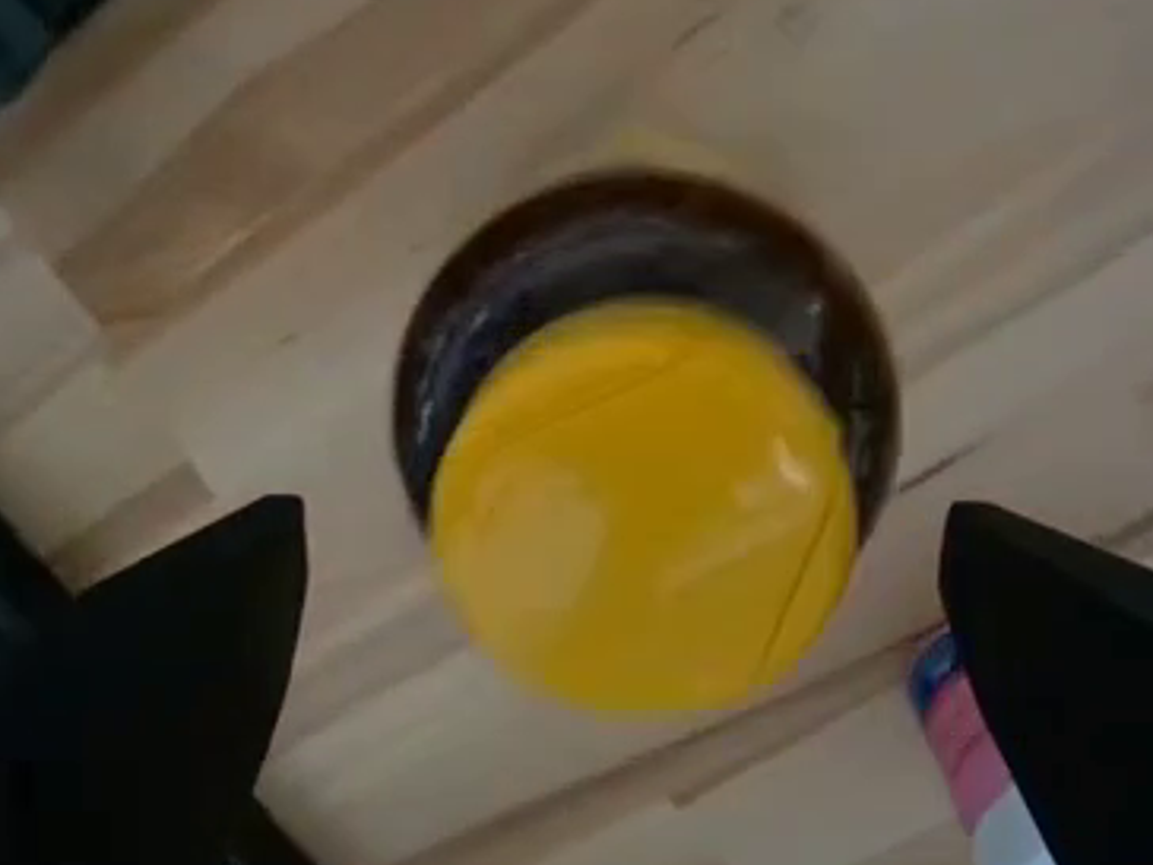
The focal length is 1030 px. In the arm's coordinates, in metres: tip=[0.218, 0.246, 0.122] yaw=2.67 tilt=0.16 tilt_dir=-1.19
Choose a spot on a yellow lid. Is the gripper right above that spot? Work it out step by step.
Yellow lid: at (641, 502)
Going straight down, the gripper lands at: (646, 556)
Gap right in the picture ≈ -0.001 m
Gap up in the picture ≈ 0.006 m
Picture right, in the arm's axes = (cos(yaw), sin(yaw)) = (cos(2.67), sin(2.67)) = (-0.891, 0.454)
Picture up, in the arm's axes = (-sin(yaw), cos(yaw)) = (-0.454, -0.891)
Move = gap right × picture right + gap up × picture up = -0.001 × (-0.891, 0.454) + 0.006 × (-0.454, -0.891) = (-0.002, -0.006) m
New position = tip + move = (0.218, 0.246) + (-0.002, -0.006) = (0.216, 0.240) m
Length of the move = √((-0.002)² + (-0.006)²) = 0.006 m
Lined up (within 0.02 m)? 0.006 < 0.02, so yes
